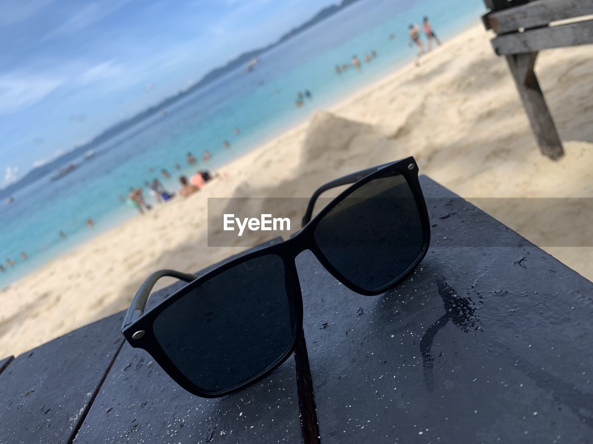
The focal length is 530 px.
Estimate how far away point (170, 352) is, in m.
0.206
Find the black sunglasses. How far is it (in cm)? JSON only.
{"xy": [268, 287], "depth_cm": 22.2}
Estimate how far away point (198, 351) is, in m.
0.211
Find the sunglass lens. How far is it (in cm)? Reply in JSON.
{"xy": [230, 325], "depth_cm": 21.4}
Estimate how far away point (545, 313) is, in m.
0.183
